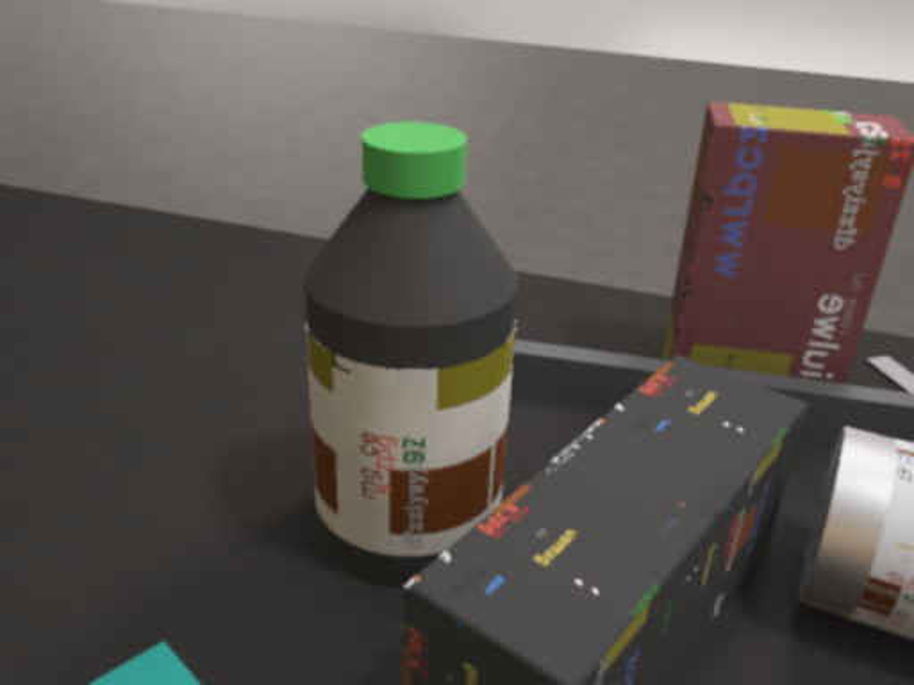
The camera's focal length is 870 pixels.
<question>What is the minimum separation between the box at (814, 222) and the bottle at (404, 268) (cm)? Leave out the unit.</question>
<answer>11.6</answer>
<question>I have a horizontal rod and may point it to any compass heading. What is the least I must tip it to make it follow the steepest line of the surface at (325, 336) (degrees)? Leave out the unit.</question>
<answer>90</answer>
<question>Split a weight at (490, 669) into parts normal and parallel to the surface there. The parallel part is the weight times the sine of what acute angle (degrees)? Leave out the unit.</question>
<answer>90</answer>
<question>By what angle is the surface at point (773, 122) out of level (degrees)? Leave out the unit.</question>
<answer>2</answer>
